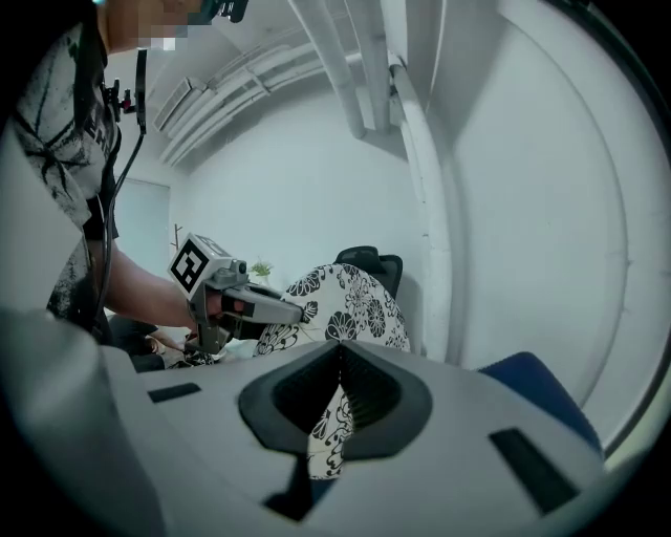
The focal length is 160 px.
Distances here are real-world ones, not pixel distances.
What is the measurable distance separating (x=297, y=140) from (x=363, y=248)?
1.249 m

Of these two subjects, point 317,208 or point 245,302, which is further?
point 317,208

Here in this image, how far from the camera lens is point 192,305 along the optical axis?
0.511 feet

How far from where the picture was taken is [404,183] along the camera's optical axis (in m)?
1.045

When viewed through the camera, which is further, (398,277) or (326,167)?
(326,167)

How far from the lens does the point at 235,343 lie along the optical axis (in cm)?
78.2

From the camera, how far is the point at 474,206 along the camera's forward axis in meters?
0.551

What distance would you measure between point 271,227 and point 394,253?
43.83 inches

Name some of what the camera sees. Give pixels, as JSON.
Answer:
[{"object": "cushion", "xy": [351, 299]}]

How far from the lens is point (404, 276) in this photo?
1104 mm

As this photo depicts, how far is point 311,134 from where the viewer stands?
121.4cm

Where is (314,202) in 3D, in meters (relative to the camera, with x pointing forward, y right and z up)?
(1.259, -0.199, 0.519)

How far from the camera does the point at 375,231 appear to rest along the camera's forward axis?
1139mm

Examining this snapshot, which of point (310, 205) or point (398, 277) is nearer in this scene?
point (398, 277)

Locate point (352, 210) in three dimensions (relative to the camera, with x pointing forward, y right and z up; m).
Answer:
(1.175, 0.114, 0.422)

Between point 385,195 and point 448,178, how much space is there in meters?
0.470

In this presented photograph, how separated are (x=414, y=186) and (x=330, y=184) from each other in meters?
0.705

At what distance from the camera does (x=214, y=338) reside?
176 mm
